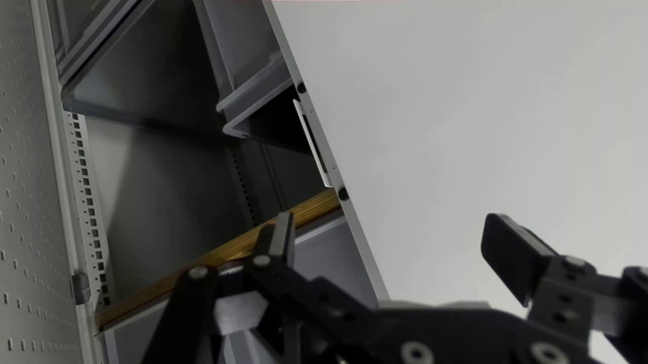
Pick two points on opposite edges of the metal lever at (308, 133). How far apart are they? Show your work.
Real span ≈ 11.6 cm
Edge pixels: (295, 99), (328, 186)
Span in pixels = √((328 - 295)² + (186 - 99)²) = 93 px
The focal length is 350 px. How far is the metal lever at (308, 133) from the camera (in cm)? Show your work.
Distance from the camera = focal length × real span / span in pixels = 350 × 11.6 / 93 = 43.7 cm
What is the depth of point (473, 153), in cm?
31.5
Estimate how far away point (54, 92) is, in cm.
83.9
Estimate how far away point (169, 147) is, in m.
1.104
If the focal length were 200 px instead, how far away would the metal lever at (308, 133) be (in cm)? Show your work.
Distance from the camera = focal length × real span / span in pixels = 200 × 11.6 / 93 = 24.9 cm
